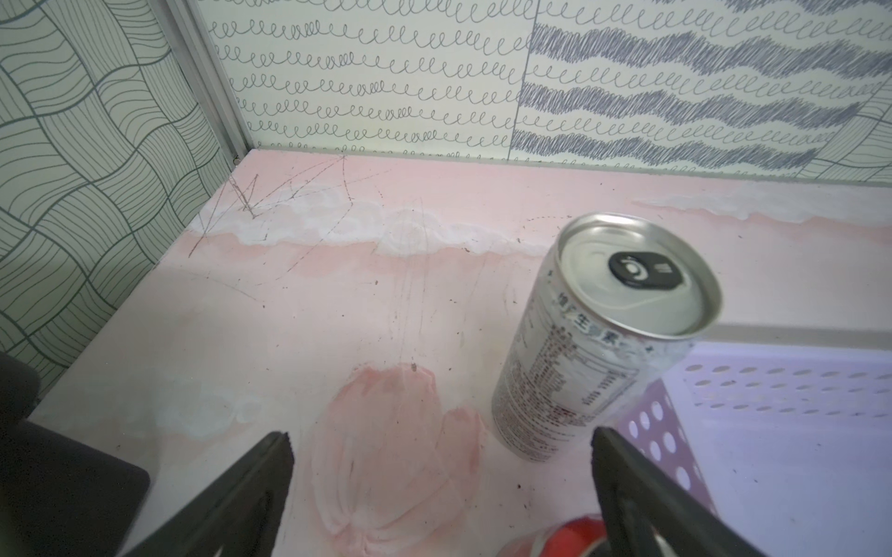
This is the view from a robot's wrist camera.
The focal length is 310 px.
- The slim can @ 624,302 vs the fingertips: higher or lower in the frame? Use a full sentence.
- The slim can @ 624,302 is higher in the frame.
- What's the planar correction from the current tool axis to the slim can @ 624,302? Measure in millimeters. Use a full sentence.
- The sideways and vertical offset from the gripper's axis to the slim can @ 624,302 is 60 millimeters to the right and 34 millimeters up.
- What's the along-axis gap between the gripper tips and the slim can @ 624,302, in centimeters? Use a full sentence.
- Counting only the direction the gripper points, the slim can @ 624,302 is ahead of the jaw tips by 2.4 centimeters.
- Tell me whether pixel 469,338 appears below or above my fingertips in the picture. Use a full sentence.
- In the picture, pixel 469,338 is above the fingertips.
